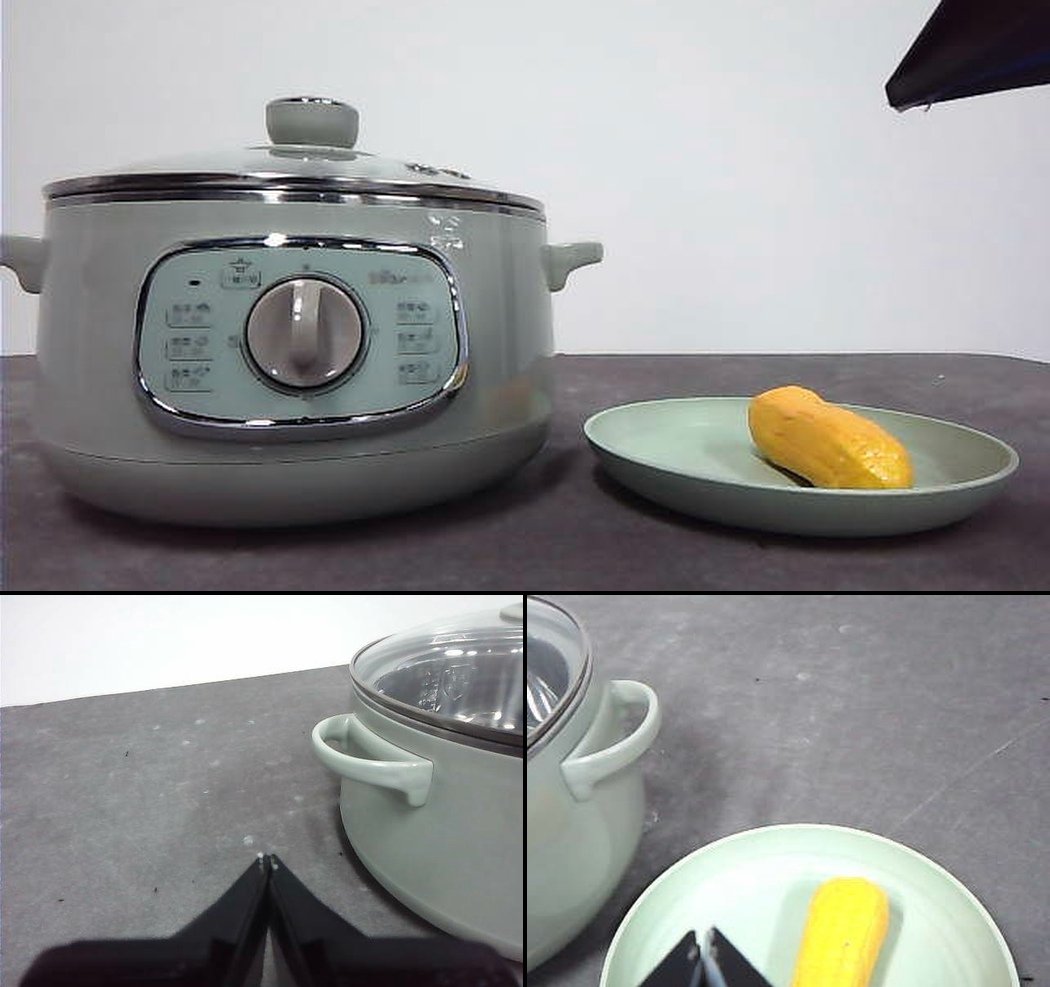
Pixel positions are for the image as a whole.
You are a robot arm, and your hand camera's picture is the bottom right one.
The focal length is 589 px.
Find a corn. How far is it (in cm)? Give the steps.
Location: (840, 957)
Edges: (800, 946), (874, 968)
Span in the image = √((874 - 800)² + (968 - 946)²) = 77 px
Real span ≈ 3.6 cm
Depth = focal length × real span / span in the image = 589 × 3.6 / 77 = 27.5 cm
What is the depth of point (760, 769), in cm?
43.0
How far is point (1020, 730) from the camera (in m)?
0.415
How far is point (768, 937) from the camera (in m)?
0.327
